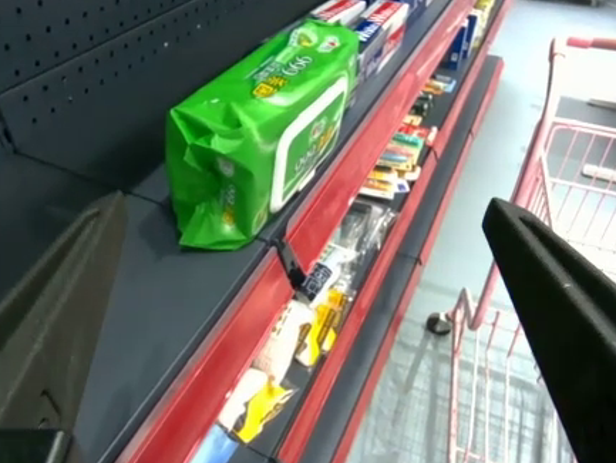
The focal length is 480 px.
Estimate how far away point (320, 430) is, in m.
1.044
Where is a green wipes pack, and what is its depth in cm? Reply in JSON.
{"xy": [268, 126], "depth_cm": 29.8}
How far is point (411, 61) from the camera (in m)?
0.606
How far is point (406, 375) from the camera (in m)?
1.276
